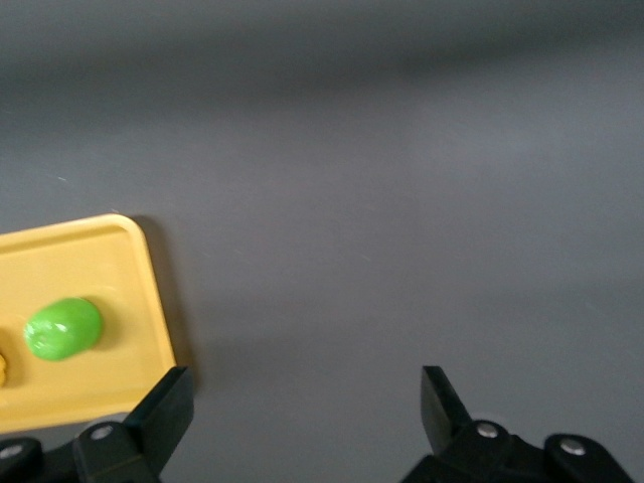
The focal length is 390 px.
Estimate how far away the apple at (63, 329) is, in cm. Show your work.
True span ≈ 7.0 cm
Edges: (53, 303), (74, 355)
Span in the image = √((74 - 53)² + (355 - 303)²) = 56 px
Depth = focal length × true span / span in the image = 390 × 7.0 / 56 = 48.8 cm
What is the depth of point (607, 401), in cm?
50.6
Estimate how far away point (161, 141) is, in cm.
49.4
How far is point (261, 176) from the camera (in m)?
0.49
